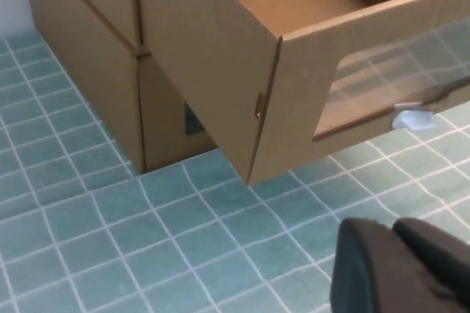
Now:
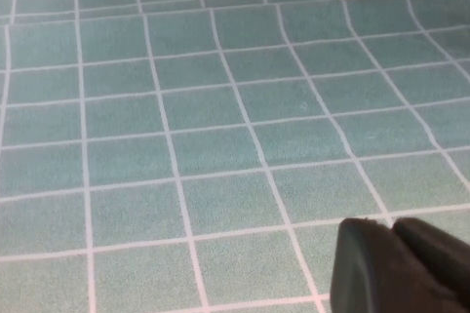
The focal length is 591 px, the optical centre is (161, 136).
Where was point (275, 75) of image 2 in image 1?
[99, 261]
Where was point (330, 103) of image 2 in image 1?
[140, 279]
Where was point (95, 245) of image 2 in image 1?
out of view
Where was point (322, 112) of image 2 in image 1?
[135, 289]
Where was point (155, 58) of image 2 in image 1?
[6, 264]
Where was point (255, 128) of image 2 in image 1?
out of view
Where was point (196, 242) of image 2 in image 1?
out of view
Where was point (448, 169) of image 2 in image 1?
out of view
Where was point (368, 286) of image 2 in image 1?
on the gripper
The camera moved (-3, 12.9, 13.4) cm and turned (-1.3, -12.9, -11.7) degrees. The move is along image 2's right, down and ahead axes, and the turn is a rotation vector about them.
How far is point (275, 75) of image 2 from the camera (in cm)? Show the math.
Same point in image 1: (99, 261)
Lens distortion: small
Corrected for the turn = (99, 261) rotated by (1.3, 12.9, 11.7) degrees = (209, 245)
Disparity in y = 245 - 75 = 170 px
Pixels from centre = 245 - 136 = 109 px
Depth = (focal length · move down - pixels from centre · move ahead) / disparity = (591 · 12.9 - 109 · 13.4) / 170 = (7623.9 - 1460.6) / 170 = 6163.3 / 170 = 36.3 cm
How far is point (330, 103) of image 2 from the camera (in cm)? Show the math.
Same point in image 1: (140, 279)
Lens distortion: small
Corrected for the turn = (140, 279) rotated by (1.3, 12.9, 11.7) degrees = (246, 273)
Disparity in y = 273 - 103 = 170 px
Pixels from centre = 273 - 136 = 137 px
Depth = (focal length · move down - pixels from centre · move ahead) / disparity = (591 · 12.9 - 137 · 13.4) / 170 = (7623.9 - 1835.8) / 170 = 5788.1 / 170 = 34.0 cm
